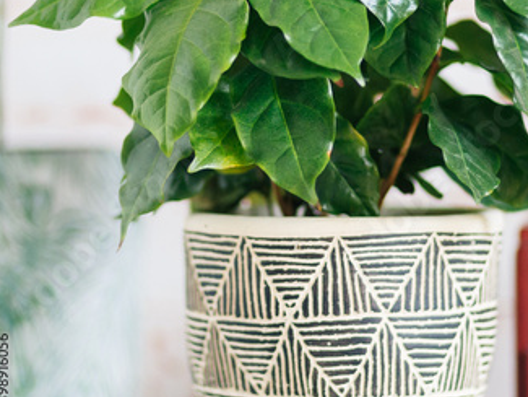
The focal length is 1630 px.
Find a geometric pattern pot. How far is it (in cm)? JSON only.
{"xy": [341, 345], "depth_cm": 69.3}
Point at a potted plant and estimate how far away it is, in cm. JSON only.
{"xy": [328, 137], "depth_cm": 65.2}
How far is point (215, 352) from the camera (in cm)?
71.9
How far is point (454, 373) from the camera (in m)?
0.714
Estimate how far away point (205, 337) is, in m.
0.724
